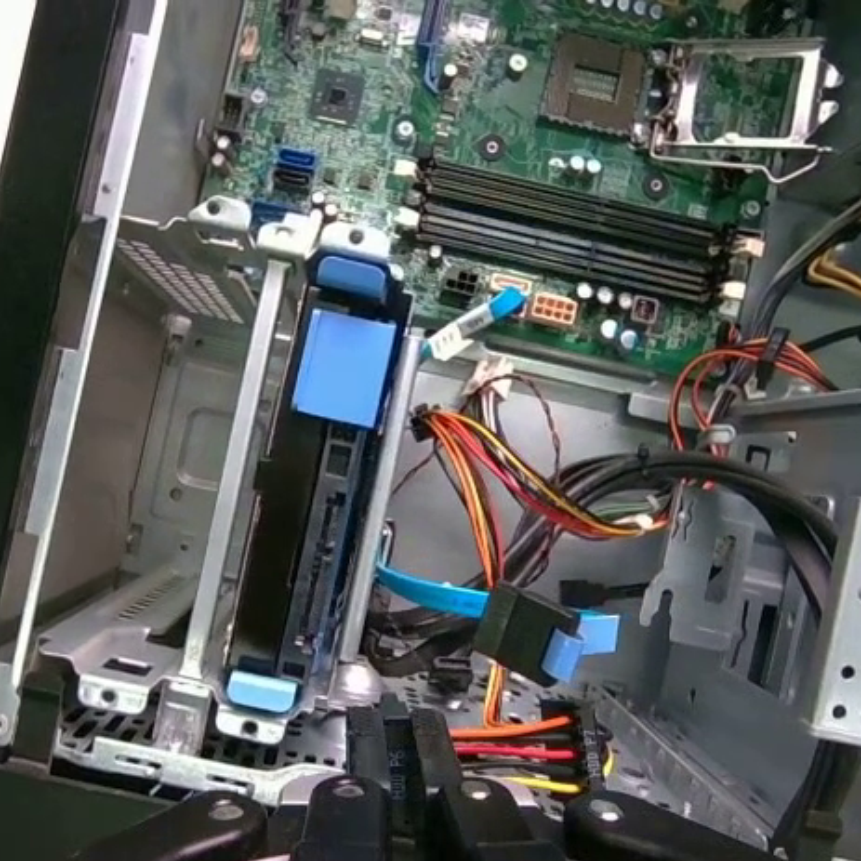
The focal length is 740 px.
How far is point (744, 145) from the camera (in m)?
0.306
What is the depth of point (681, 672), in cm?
31.3
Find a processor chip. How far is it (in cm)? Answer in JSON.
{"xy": [594, 79], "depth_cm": 32.2}
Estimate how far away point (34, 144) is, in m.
0.165
